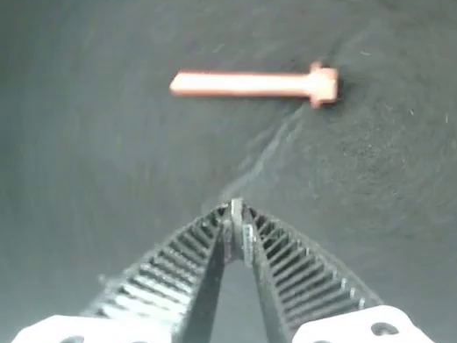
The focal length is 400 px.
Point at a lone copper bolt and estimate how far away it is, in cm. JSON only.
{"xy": [250, 83], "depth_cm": 17.5}
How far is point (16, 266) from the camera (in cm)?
22.8
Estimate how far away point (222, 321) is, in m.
0.232
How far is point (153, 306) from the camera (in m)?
0.079
